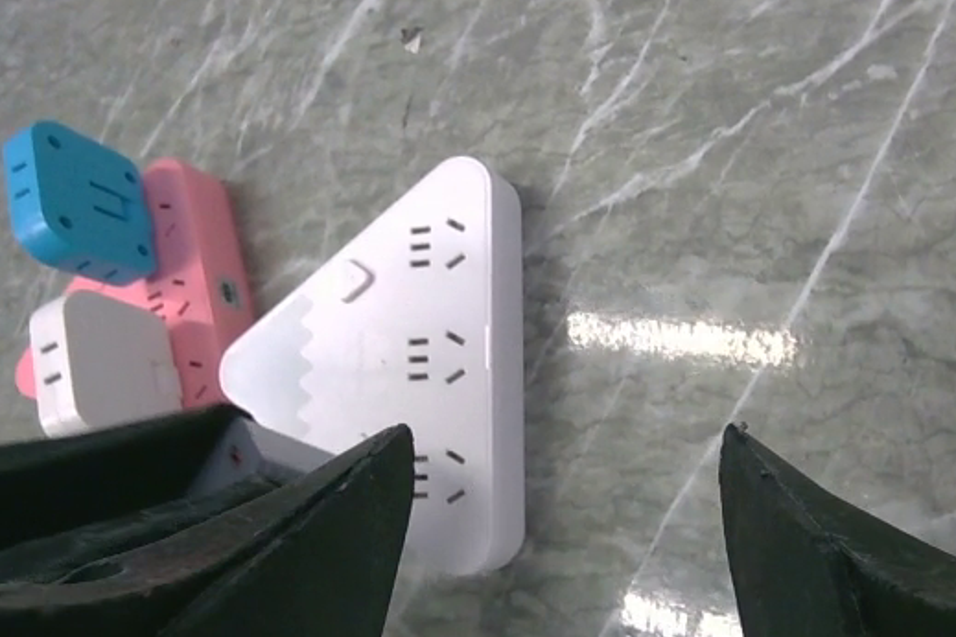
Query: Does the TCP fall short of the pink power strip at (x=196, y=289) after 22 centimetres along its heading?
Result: no
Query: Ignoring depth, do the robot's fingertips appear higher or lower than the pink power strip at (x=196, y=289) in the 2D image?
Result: lower
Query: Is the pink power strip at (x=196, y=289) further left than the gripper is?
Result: yes
